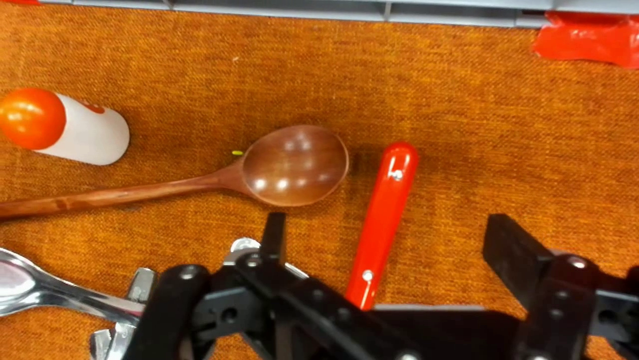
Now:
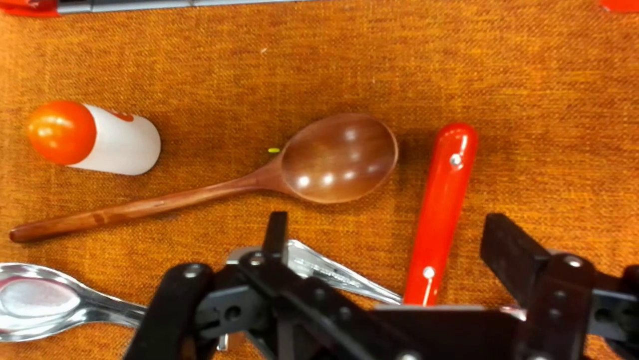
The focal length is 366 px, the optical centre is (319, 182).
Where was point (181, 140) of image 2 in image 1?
[150, 136]
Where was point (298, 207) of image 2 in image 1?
[256, 207]
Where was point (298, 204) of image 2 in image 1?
[256, 205]
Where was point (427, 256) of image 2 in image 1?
[368, 261]
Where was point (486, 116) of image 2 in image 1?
[431, 139]
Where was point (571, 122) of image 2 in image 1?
[502, 150]
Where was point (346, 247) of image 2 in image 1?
[297, 248]
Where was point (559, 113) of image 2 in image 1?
[493, 142]
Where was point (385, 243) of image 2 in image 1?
[333, 247]
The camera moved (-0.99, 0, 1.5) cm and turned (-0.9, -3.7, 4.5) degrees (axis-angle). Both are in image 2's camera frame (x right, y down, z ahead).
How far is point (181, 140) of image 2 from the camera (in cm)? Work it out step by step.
Same point in image 1: (150, 136)
Lens distortion: small
Corrected for the turn = (150, 136) rotated by (0.9, 3.7, -4.5) degrees = (174, 144)
Parallax in x = 174 − 181 = -7 px, too small to triangulate
Depth ≈ 20.0 cm
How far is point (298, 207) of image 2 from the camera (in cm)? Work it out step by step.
Same point in image 1: (256, 207)
Lens distortion: small
Corrected for the turn = (256, 207) rotated by (0.9, 3.7, -4.5) degrees = (282, 205)
Parallax in x = 282 − 298 = -16 px
Pixels from centre = 282 − 319 = -37 px
Depth = (focal length × move right − pixels from centre × move ahead) ÷ parallax = (366 × (-0.99) − (-37) × 1.5) ÷ (-16) = (-362.34 − (-55.5)) ÷ (-16) = -306.84 ÷ (-16) = 19.2 cm
